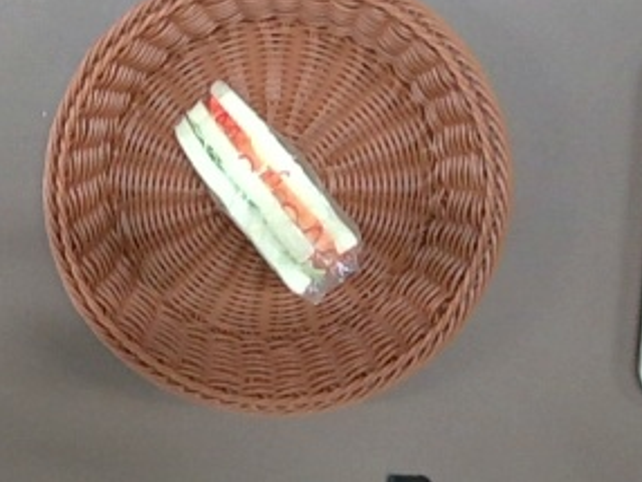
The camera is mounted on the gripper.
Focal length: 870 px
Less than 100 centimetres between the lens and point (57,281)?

yes

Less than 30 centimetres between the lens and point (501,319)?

no

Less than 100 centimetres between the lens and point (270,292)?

yes

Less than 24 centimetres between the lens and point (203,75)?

no

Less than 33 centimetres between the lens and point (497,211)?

no

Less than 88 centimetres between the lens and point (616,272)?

yes

